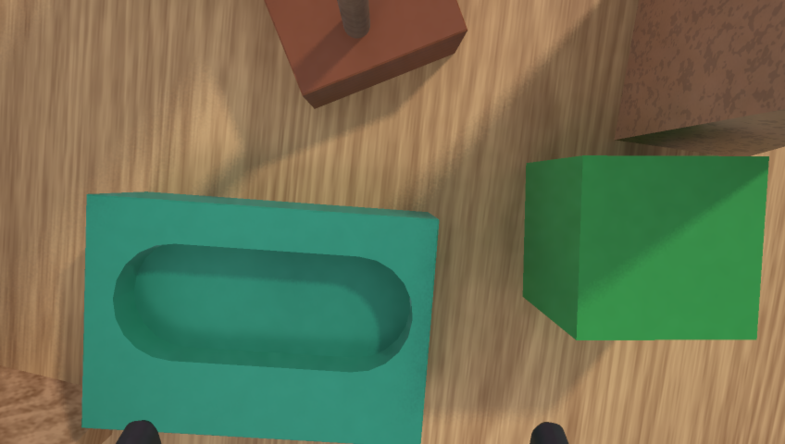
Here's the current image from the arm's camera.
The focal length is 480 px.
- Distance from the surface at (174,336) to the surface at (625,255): 0.15 meters
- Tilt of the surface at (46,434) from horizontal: 79 deg
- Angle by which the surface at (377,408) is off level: 0 deg
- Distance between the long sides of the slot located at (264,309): 0.04 meters
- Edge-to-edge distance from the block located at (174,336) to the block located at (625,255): 0.04 meters
